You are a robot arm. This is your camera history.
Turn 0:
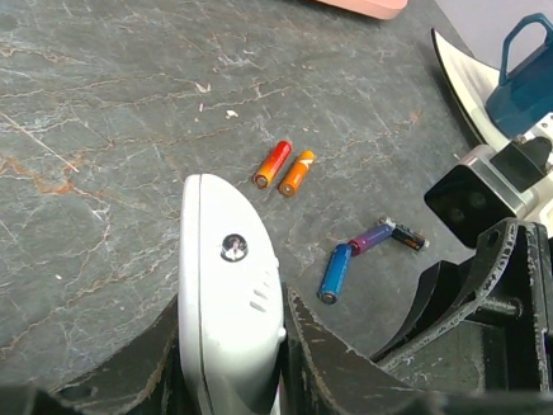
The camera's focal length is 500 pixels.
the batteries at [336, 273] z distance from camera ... 28.7 centimeters
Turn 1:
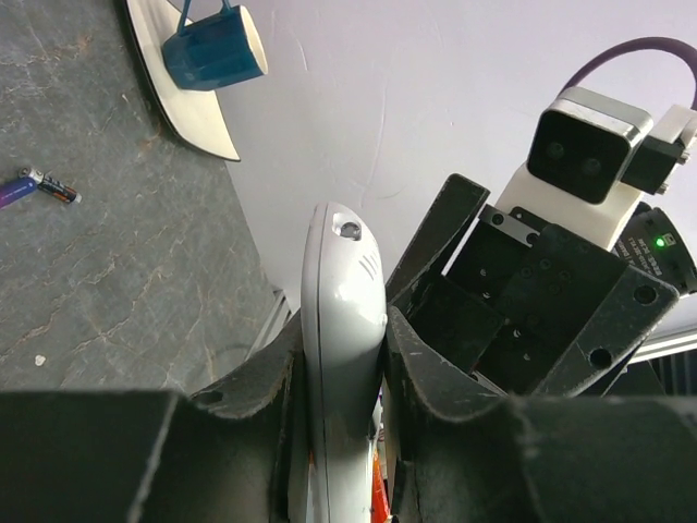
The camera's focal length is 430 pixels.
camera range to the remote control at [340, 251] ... 10.2 centimeters
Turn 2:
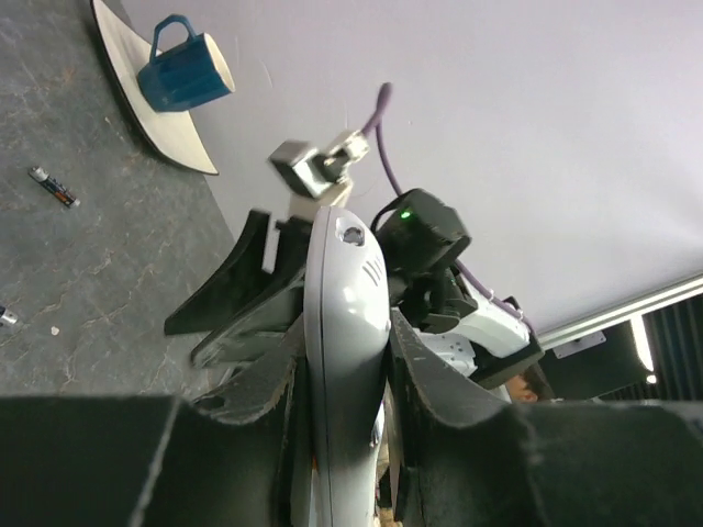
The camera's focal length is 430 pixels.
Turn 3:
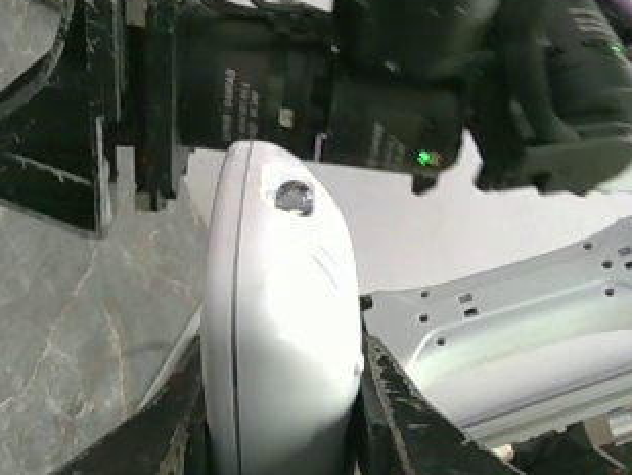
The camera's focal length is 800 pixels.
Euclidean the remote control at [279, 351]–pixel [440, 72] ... 19.6 centimeters
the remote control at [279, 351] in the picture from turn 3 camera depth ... 10.7 centimeters
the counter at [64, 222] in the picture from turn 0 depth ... 21.4 centimeters
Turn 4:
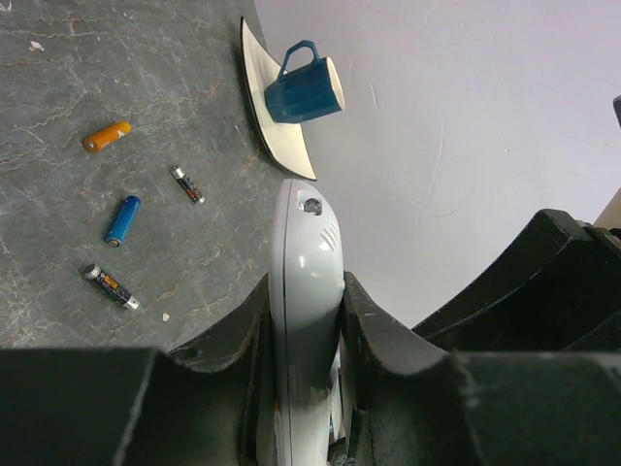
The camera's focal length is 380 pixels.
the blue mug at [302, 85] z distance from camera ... 57.2 centimeters
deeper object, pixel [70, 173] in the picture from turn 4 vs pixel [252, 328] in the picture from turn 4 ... Pixel [70, 173] in the picture from turn 4
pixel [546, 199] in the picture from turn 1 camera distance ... 21.6 centimeters
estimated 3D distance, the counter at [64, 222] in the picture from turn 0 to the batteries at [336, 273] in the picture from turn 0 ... 15.1 centimeters
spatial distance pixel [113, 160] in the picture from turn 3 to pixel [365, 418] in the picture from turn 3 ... 22.2 centimeters
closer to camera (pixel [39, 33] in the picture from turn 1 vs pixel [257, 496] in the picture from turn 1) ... Pixel [257, 496] in the picture from turn 1
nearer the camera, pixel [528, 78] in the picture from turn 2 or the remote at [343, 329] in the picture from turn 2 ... The remote at [343, 329] in the picture from turn 2
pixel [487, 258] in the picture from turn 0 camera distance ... 20.7 centimeters
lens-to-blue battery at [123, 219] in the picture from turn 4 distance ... 26.7 centimeters
